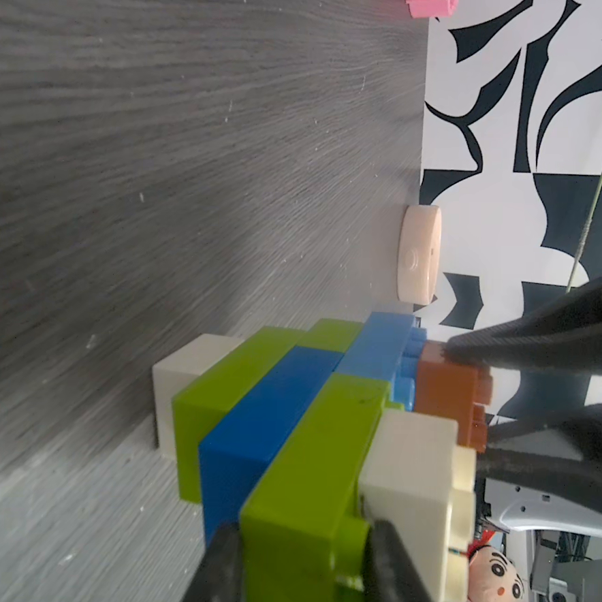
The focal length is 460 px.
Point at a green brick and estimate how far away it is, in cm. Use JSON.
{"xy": [305, 529], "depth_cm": 7.9}
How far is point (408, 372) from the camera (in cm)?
14.9
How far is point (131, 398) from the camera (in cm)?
14.1
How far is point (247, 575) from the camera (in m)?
0.09
